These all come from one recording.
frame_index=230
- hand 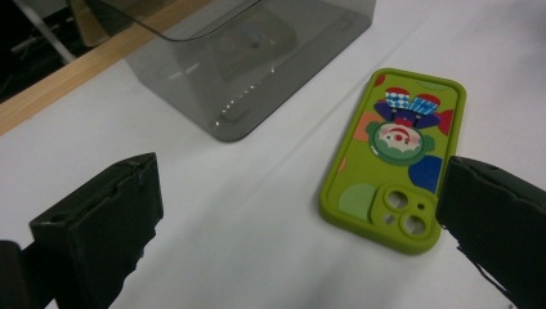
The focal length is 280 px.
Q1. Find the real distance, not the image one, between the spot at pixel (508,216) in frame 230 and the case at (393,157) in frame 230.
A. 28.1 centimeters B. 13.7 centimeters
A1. B.

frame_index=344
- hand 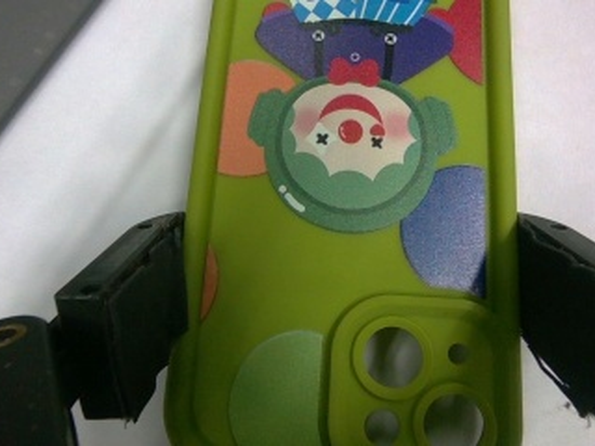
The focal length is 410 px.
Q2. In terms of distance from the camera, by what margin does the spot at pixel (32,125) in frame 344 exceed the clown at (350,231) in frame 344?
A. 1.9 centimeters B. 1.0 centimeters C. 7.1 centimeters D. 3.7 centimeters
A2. D.

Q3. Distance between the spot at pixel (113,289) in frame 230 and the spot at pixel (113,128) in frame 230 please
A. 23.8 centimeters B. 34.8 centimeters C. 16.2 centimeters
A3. A.

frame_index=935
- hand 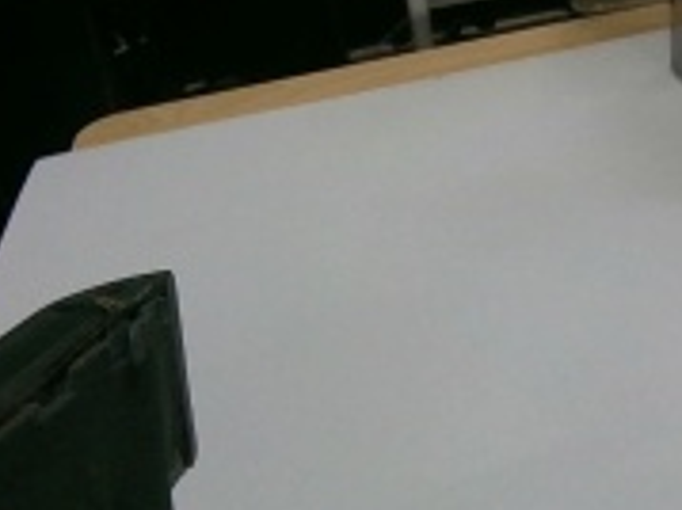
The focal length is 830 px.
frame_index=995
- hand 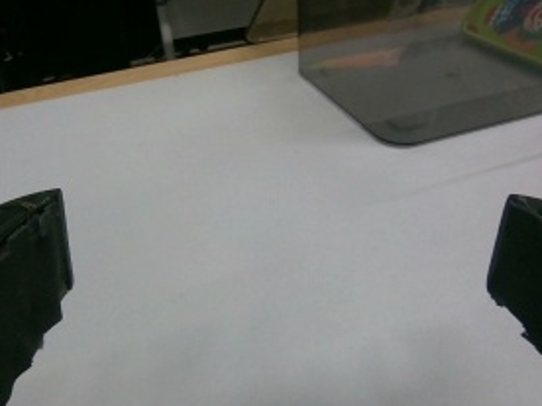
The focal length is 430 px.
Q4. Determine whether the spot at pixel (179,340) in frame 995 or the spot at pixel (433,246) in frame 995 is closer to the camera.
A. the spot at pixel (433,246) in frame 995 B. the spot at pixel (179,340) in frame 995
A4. B.

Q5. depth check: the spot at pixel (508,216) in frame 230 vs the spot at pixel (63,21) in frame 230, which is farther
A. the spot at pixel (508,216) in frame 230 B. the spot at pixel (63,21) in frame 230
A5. B.

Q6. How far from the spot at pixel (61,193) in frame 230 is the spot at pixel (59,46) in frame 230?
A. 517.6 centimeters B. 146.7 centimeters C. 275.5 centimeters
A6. B.

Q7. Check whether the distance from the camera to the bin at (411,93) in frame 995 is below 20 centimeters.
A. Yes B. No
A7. B.

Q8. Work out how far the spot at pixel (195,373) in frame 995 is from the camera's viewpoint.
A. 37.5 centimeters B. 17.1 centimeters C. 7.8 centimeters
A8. B.

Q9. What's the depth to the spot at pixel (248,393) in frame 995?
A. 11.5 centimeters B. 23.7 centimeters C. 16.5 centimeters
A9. C.

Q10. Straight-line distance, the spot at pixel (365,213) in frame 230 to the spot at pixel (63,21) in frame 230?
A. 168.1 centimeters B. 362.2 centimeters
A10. A.

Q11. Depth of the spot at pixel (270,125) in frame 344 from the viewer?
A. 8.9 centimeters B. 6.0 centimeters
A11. A.

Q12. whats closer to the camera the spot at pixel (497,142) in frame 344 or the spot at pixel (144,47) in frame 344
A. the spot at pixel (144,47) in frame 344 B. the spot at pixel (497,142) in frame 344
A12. B.

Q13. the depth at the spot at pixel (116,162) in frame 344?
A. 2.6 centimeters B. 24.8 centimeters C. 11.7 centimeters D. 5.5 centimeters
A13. C.

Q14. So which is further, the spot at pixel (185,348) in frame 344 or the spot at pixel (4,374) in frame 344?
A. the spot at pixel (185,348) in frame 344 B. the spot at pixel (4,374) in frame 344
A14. A.

